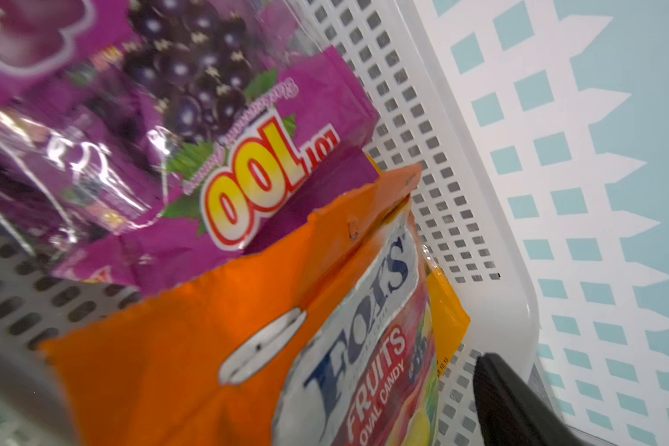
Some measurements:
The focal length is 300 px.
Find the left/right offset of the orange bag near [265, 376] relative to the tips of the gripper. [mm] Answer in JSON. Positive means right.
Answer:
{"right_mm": -25}
